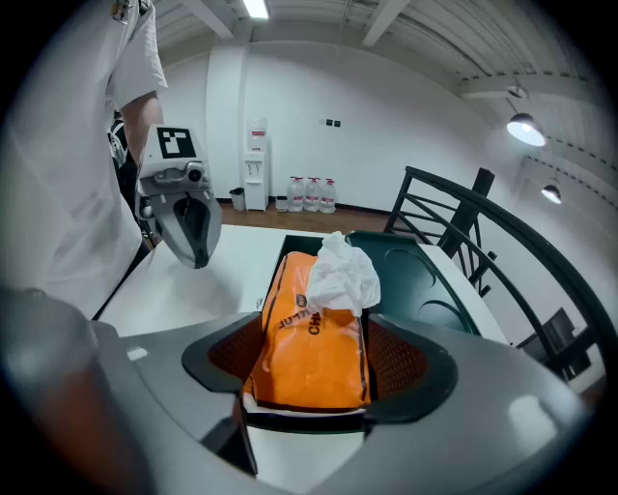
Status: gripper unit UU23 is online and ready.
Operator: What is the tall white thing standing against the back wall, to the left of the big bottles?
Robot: It is a water dispenser.
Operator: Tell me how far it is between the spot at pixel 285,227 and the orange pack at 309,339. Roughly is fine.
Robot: roughly 6ft
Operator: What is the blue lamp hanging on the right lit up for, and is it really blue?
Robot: The lamps hanging on the right aren't blue; they give off white light.
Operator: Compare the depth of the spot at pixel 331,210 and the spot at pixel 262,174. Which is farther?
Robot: the spot at pixel 331,210
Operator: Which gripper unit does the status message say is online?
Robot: Unit UU23.
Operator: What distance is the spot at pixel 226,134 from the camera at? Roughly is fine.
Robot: roughly 6ft
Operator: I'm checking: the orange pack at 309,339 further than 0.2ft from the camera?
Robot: yes
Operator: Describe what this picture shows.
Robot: A gripper's jaws are around a packet in a dark container on a white table, with a person holding another gripper on the left and a white-walled room behind.
